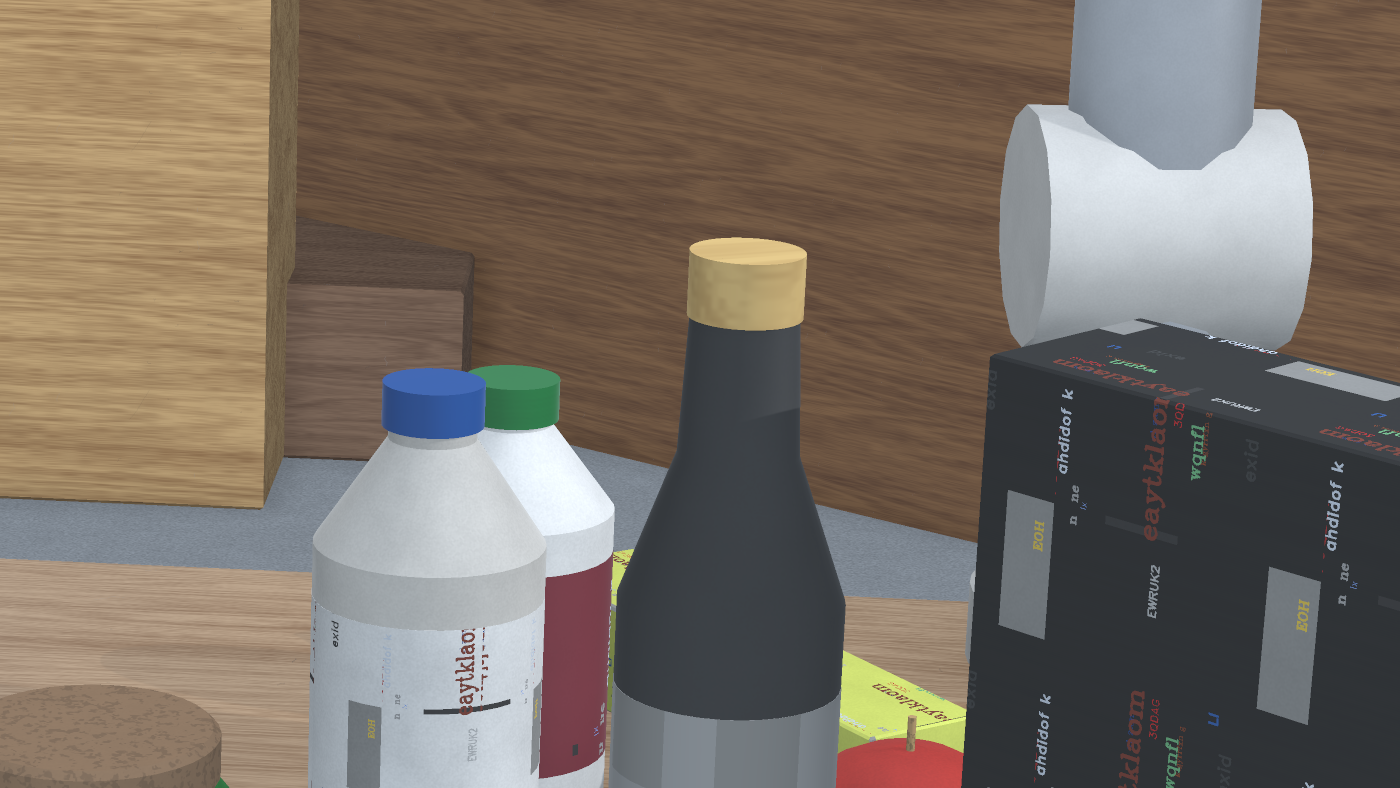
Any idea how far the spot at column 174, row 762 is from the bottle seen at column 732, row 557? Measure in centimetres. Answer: 15.3
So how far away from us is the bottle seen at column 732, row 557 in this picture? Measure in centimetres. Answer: 97.3
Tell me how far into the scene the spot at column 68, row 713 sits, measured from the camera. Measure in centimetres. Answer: 101.1
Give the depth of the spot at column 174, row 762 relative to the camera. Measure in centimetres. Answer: 98.2
